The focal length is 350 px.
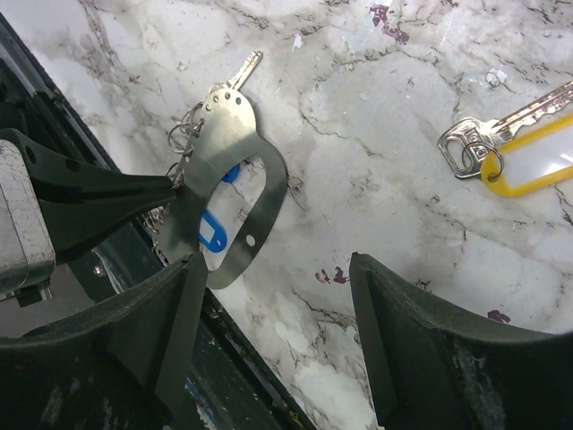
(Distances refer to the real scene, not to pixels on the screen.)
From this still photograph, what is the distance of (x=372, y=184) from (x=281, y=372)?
0.14 m

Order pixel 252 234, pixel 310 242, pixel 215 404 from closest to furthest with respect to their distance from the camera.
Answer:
pixel 310 242 < pixel 252 234 < pixel 215 404

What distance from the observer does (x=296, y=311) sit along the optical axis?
22.3 centimetres

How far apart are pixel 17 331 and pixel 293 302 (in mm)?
508

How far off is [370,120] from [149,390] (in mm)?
149

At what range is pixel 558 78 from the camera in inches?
5.24

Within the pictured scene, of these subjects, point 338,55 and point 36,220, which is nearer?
point 36,220

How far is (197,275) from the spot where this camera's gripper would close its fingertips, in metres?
0.03

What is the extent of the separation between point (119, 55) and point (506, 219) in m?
0.30

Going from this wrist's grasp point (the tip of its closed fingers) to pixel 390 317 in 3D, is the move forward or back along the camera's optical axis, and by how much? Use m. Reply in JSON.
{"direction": "back", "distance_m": 0.060}

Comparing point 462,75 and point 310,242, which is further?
point 310,242

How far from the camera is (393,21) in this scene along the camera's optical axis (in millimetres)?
163

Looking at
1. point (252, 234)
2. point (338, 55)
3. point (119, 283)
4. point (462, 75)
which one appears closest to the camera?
point (462, 75)

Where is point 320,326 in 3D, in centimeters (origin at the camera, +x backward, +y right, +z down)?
(-21.4, 1.9, 6.6)

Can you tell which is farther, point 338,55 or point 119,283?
point 119,283

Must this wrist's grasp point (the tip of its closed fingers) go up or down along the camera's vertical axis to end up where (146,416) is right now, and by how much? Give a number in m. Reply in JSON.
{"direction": "down", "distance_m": 0.031}

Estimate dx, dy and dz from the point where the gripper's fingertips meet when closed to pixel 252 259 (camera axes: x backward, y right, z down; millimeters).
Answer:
(-88, -19, 9)

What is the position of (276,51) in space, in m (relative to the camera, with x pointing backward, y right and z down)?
(-0.200, -0.007, -0.095)

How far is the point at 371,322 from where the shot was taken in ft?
0.37

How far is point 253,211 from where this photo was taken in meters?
0.23

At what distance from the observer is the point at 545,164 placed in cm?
13.7

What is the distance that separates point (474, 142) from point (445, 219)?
3.6 cm

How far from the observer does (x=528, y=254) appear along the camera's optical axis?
14.8cm

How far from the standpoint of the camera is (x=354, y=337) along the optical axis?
202mm

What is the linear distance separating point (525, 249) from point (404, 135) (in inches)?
2.86

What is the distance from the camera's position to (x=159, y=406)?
0.319 feet

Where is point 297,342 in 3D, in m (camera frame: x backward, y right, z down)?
(-0.226, 0.005, 0.081)
